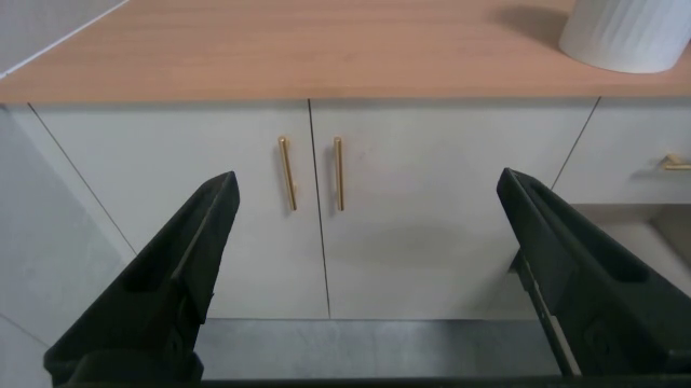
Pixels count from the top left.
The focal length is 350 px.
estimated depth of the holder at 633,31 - 450 millimeters.
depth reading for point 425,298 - 878 millimeters.
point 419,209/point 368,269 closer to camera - Point 419,209.
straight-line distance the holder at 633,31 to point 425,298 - 652 millimeters.
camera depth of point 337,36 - 595 millimeters.
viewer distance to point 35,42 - 550 millimeters.
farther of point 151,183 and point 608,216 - Point 608,216.
